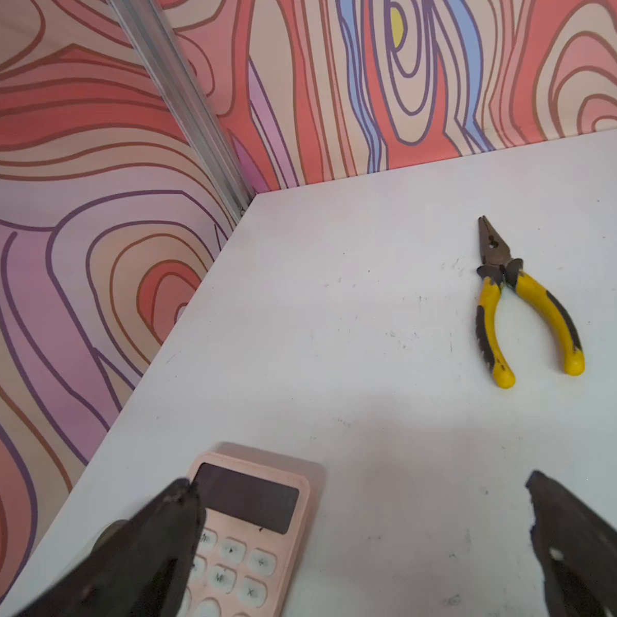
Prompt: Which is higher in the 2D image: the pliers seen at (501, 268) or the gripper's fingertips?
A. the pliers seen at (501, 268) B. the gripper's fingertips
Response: A

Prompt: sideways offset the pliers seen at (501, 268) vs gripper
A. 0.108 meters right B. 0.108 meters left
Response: A

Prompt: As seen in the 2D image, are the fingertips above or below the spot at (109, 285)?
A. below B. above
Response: A

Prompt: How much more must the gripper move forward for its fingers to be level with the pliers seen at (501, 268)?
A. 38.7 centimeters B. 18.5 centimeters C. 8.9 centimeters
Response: B

